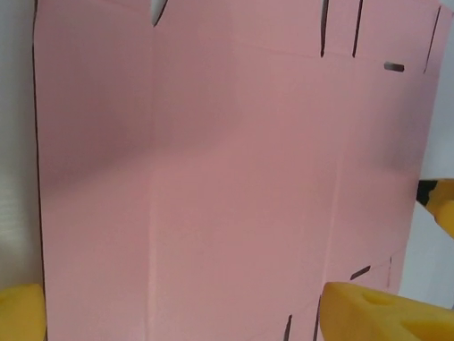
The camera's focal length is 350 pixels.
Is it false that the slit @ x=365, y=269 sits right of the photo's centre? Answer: No.
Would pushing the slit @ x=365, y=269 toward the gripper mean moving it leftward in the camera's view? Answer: Yes.
